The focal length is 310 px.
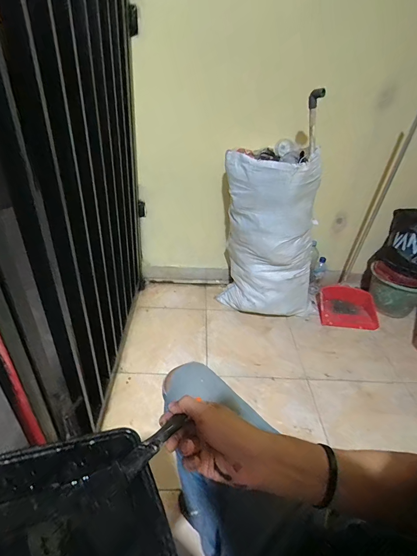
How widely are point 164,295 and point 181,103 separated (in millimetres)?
953

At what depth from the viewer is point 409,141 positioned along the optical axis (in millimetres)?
1222

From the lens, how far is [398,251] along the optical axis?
156.7cm

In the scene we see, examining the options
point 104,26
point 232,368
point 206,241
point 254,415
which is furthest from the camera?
point 206,241

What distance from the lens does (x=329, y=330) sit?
4.946 feet

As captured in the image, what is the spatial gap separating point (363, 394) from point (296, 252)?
62.5 cm

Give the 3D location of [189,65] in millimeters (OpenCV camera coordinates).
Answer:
(-87, -968, 1406)

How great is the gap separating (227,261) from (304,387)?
76.2 centimetres

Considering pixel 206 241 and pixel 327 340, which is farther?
pixel 206 241

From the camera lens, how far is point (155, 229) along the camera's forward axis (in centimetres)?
168.3

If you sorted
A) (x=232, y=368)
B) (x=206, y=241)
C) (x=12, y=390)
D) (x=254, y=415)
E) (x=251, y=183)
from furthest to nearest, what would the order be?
(x=206, y=241) → (x=232, y=368) → (x=251, y=183) → (x=254, y=415) → (x=12, y=390)

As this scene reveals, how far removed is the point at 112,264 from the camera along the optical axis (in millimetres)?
1037

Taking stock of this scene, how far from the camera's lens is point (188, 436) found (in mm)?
381

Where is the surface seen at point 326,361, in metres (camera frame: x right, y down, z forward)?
(0.515, 0.364, 1.347)

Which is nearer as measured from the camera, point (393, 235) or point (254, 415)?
point (254, 415)

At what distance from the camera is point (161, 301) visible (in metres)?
1.60

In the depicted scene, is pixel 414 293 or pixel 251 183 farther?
pixel 414 293

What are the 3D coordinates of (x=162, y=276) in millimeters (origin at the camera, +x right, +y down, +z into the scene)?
(-262, -11, 1750)

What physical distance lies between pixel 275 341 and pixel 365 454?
107.8 cm

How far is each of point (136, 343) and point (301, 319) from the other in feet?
2.68

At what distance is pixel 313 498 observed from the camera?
0.34 metres

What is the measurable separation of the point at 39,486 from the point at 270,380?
38.48 inches

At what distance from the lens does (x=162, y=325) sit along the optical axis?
143.2 centimetres
